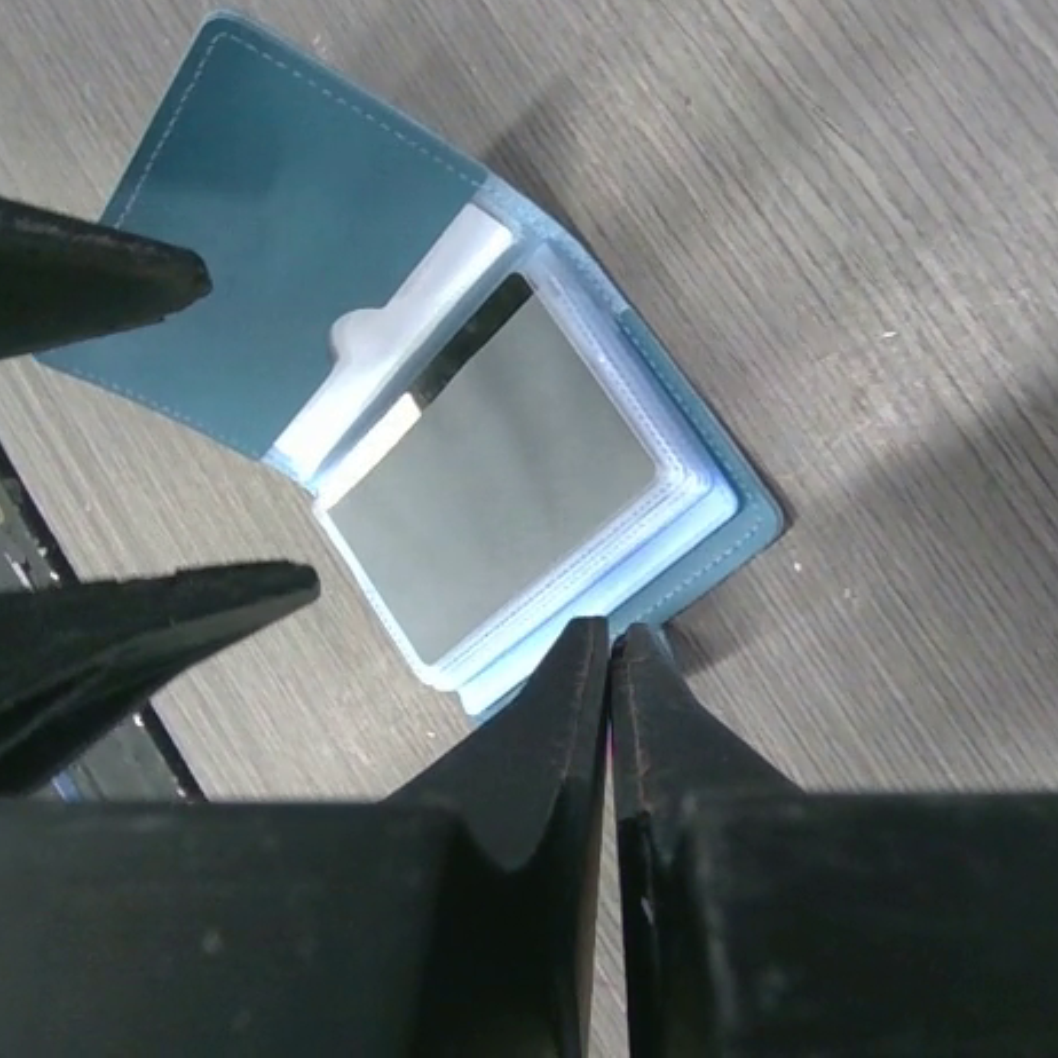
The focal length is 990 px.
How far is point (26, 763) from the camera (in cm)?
16.4
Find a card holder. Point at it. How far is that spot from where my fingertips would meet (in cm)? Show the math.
Where the fingertips would meet: at (604, 641), depth ≈ 14.9 cm
Card holder: at (356, 232), depth ≈ 20.8 cm
Forward = object depth - fingertip depth = 20.8 - 14.9 = 5.9 cm
Right of the fingertips ≈ -5.4 cm
Down from the fingertips ≈ -7.9 cm
Distance = √(forward² + right² + down²) = √(5.9² + (-5.4)² + (-7.9)²) = 11.2 cm
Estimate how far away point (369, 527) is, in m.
0.243
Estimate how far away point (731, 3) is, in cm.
18.7
